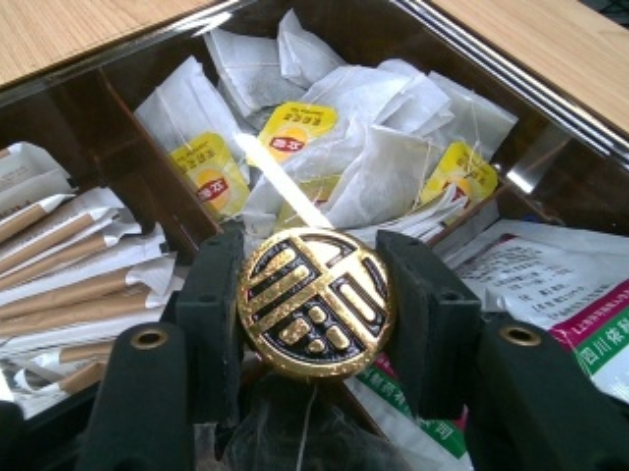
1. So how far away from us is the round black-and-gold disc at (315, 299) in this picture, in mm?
88 millimeters, roughly.
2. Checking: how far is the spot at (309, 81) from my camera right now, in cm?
Close to 18 centimeters.
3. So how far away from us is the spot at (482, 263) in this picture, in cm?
I'd say 17 centimeters.
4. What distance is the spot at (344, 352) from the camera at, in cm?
I'd say 8 centimeters.
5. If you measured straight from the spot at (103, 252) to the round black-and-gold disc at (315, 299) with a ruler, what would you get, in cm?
About 8 centimeters apart.
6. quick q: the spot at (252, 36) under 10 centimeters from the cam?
No
